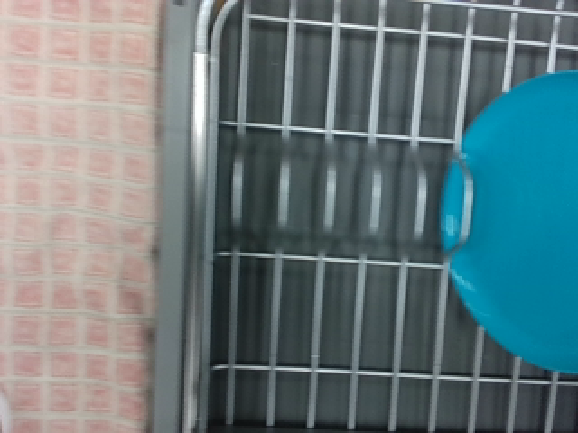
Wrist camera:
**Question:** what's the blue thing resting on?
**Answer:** a metal wire rack

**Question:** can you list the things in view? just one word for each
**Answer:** rack, plate, tray, cloth

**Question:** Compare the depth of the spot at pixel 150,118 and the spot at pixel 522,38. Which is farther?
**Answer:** the spot at pixel 522,38

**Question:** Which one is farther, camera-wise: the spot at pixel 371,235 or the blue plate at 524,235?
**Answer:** the spot at pixel 371,235

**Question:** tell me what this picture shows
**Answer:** a round blue dish sits in a metal wire rack over a grey tray, with a pink and white checked cloth on the left.

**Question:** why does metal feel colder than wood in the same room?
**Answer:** metal conducts heat away from your hand faster than wood does.

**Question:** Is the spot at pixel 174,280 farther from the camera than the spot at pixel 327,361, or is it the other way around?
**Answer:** the spot at pixel 327,361

